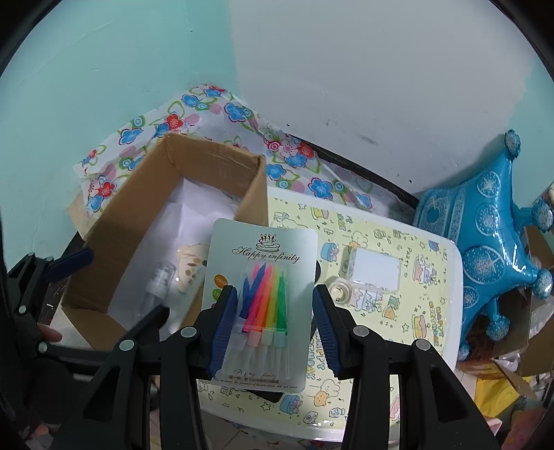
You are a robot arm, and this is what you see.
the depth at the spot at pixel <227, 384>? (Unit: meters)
Approx. 0.106 meters.
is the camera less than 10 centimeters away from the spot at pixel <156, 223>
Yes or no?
No.
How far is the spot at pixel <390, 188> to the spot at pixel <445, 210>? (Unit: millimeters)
Approx. 263 millimeters.
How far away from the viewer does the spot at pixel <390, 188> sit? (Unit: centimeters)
Approx. 59.6 centimeters.
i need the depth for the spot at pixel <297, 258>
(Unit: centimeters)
Approx. 12.7 centimeters.
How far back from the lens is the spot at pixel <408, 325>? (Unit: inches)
Approx. 10.5 inches.
